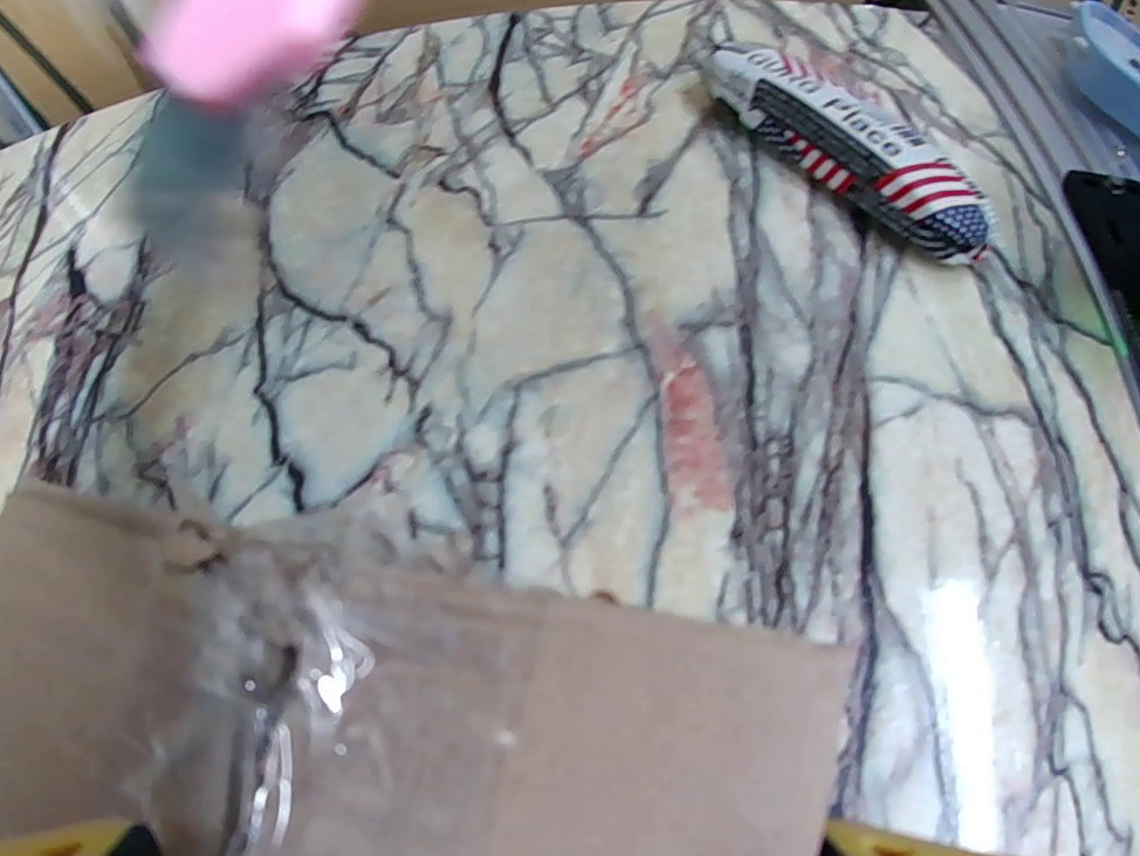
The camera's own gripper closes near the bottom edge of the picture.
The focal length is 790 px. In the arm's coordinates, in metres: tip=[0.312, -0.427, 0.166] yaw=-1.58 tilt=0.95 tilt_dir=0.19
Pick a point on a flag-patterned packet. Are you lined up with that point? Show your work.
Flag-patterned packet: at (851, 153)
Spot straight below the gripper: (436, 849)
Offset right in the image ≈ 0.147 m
Offset up in the image ≈ 0.251 m
Image right, in the arm's axes = (cos(yaw), sin(yaw)) = (cos(-1.58), sin(-1.58)) = (-0.009, -1.000)
Image up, in the arm's axes = (-sin(yaw), cos(yaw)) = (1.000, -0.009)
Move = offset right × image right + offset up × image up = 0.147 × (-0.009, -1.000) + 0.251 × (1.000, -0.009) = (0.250, -0.149) m
Goal = tip + move = (0.312, -0.427) + (0.250, -0.149) = (0.562, -0.576) m
Length of the move = √(0.250² + (-0.149)²) = 0.291 m
Lined up (within 0.02 m)? 0.291 ≥ 0.02, so no
